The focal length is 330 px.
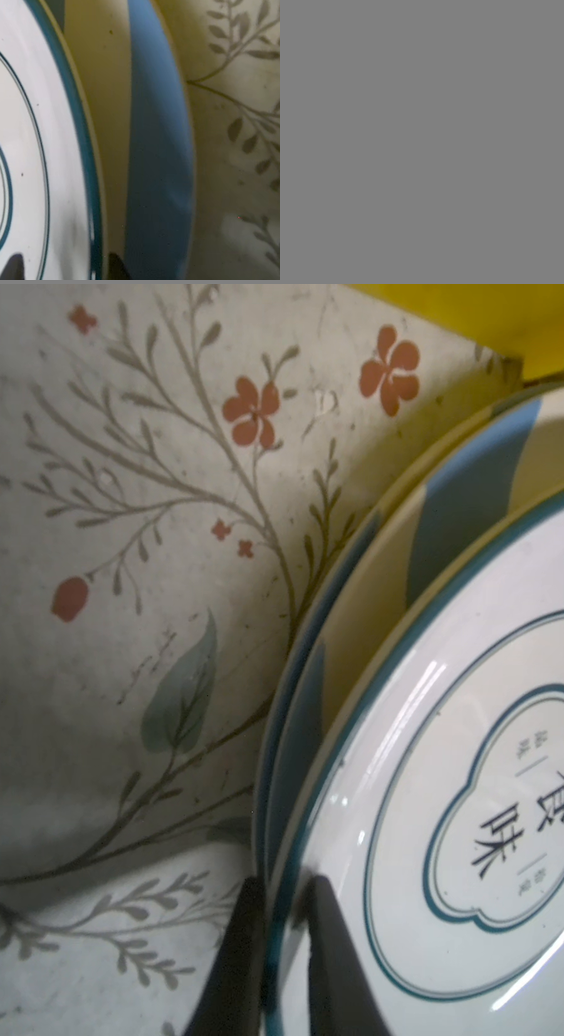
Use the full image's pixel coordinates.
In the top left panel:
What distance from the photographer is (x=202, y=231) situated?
0.116 metres

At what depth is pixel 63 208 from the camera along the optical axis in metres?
0.107

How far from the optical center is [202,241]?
116 millimetres

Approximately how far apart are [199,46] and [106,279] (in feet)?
0.226

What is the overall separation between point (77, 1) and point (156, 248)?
7.9 centimetres

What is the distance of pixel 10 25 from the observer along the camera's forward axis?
0.103 m

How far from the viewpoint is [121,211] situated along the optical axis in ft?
0.371

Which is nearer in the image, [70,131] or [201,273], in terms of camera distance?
[70,131]

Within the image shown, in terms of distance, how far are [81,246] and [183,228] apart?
0.095ft

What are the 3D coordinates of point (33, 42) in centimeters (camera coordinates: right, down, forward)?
(-3.4, -2.9, 9.6)

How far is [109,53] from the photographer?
0.351 ft

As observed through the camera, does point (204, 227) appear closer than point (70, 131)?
No

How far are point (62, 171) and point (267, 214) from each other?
0.197 ft

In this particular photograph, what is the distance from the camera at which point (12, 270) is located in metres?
0.085

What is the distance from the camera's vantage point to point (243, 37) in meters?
0.102

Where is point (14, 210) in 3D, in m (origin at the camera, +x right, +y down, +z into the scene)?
(-0.050, 0.026, 0.126)
